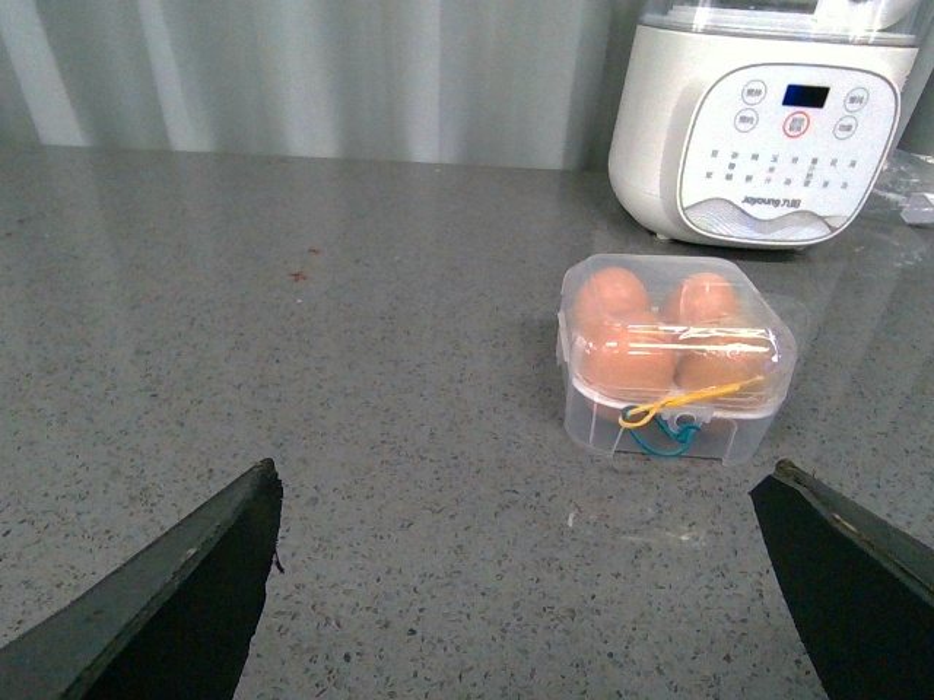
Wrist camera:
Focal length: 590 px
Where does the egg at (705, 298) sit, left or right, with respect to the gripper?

Hmm, right.

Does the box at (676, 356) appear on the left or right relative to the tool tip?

Right!

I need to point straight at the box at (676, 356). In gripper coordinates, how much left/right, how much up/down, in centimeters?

Shift 8.1 cm right and 5.4 cm down.

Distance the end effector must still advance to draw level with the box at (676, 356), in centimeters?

About 13.9 cm, forward only.

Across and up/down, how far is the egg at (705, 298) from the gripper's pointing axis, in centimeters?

It's 10.9 cm right and 4.7 cm down in the gripper's frame.

